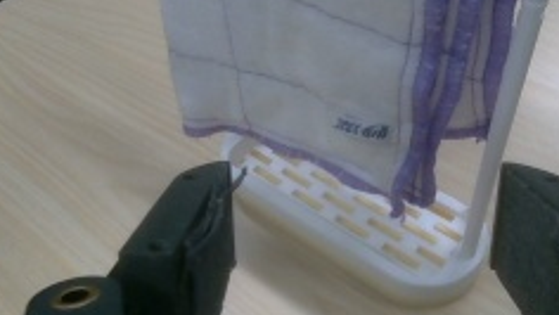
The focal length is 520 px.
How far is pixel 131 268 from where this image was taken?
0.229 ft

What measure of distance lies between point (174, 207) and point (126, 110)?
325 mm

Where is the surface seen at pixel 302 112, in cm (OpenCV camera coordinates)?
(1.0, -1.9, 22.0)

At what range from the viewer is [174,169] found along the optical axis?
0.345 metres

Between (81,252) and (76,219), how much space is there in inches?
1.02

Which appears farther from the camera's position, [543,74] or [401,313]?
[543,74]

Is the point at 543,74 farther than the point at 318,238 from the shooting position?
Yes

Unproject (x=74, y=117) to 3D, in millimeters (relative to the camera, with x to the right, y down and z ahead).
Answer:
(-150, -30, 392)

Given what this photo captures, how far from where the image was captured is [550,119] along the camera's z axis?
0.326 m

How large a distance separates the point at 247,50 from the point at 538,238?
0.511 ft

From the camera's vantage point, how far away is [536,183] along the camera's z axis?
3.35 inches

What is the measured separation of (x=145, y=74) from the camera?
1.359 ft

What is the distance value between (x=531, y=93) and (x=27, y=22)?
435 mm

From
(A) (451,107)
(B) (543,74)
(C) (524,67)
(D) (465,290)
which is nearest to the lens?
(C) (524,67)

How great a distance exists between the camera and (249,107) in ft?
0.779

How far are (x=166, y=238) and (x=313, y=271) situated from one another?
216mm

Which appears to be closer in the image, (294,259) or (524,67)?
(524,67)

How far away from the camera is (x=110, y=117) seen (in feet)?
1.269

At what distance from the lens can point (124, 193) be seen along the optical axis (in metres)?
0.337

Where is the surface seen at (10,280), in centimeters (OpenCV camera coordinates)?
(-15.4, 7.1, 30.6)

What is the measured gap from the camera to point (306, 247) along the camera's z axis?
11.44 inches

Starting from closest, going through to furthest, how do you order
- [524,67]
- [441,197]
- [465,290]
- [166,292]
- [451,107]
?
[166,292]
[524,67]
[451,107]
[465,290]
[441,197]

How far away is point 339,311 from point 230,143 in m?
0.119
